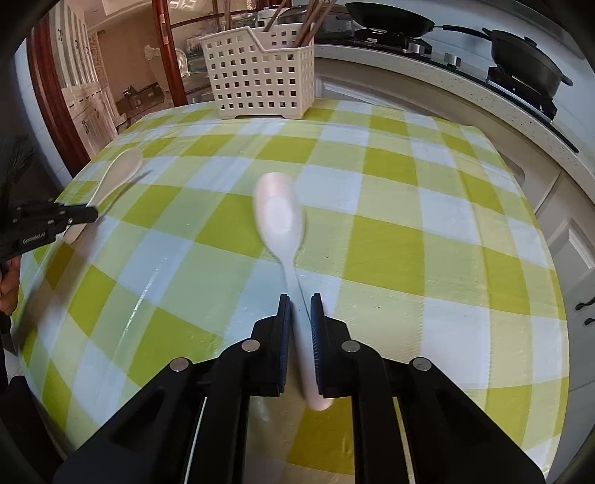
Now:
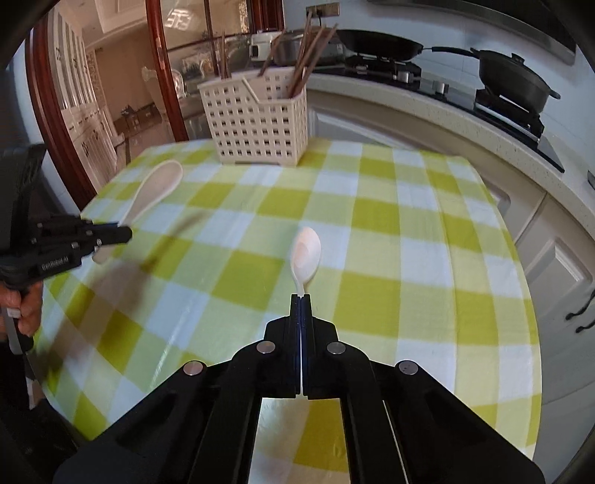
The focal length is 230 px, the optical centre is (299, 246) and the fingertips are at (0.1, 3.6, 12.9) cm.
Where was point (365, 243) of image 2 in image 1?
[380, 189]
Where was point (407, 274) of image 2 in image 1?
[429, 225]
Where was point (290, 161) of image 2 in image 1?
[295, 112]
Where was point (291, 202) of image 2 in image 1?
[295, 148]
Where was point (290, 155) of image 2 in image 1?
[296, 106]
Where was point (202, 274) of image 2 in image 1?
[188, 219]
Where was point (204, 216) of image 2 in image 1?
[196, 164]
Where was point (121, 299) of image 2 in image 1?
[99, 252]
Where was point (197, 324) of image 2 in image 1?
[175, 274]
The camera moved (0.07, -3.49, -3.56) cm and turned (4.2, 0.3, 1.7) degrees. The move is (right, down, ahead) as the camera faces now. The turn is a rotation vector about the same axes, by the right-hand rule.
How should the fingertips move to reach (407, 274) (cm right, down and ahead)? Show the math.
Match in image 1: (429, 225)
Lens distortion: too large to triangulate
Depth ≈ 20.1 cm
Right of the camera ≈ 10.3 cm
Down from the camera ≈ 2.7 cm
Offset = (right, down, depth) - fingertips = (10.3, 2.7, 20.1) - (0.1, 3.6, 12.9) = (10.2, -0.9, 7.2) cm
Is that point where the fingertips would close? no
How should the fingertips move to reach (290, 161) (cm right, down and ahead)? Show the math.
Match in image 1: (295, 112)
Lens distortion: too large to triangulate
Depth ≈ 32.8 cm
Right of the camera ≈ -1.3 cm
Down from the camera ≈ -12.7 cm
Offset = (right, down, depth) - fingertips = (-1.3, -12.7, 32.8) - (0.1, 3.6, 12.9) = (-1.4, -16.3, 19.9) cm
Is that point where the fingertips would close? no
